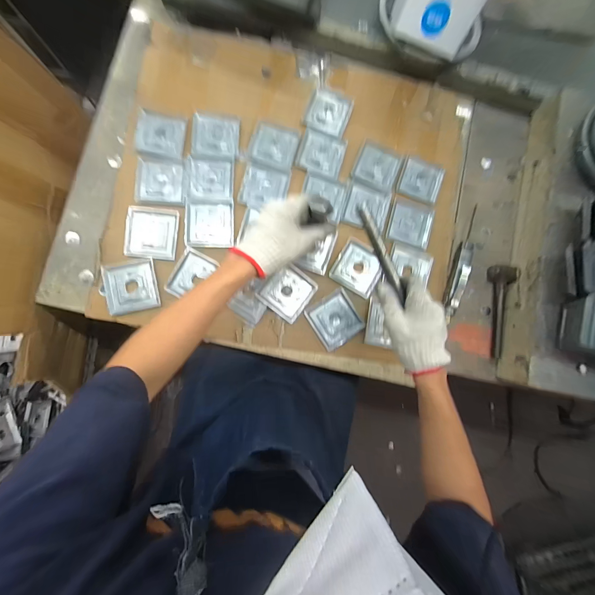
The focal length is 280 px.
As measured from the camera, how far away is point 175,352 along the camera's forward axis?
0.360m

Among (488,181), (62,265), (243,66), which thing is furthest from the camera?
(488,181)

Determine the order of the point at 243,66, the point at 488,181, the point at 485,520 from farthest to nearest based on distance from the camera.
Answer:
the point at 488,181 > the point at 243,66 > the point at 485,520

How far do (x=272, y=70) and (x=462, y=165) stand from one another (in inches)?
18.11

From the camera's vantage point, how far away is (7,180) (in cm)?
53.6

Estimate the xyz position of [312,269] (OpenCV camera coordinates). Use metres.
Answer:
(0.029, -0.055, 0.544)

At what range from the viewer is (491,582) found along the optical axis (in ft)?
0.984

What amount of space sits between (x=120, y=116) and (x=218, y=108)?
0.616 feet

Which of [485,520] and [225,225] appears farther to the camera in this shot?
[225,225]

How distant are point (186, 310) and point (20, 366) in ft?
1.342

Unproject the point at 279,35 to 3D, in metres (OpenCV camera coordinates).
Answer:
(-0.038, -0.546, 0.579)

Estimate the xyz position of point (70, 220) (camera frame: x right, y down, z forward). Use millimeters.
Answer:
(-422, -143, 516)

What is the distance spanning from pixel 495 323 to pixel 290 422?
464mm

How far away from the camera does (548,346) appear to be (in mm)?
507

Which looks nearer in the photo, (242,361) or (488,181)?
(242,361)

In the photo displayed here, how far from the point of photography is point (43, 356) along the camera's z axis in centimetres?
54.8

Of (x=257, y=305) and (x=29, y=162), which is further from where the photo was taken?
(x=29, y=162)

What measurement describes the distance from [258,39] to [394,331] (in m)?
0.645

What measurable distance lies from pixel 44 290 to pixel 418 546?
71.3 centimetres

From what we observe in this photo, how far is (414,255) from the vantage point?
1.905ft

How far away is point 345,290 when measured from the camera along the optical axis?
548mm

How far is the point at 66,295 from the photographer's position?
1.668 ft

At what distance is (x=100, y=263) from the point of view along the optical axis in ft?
1.675
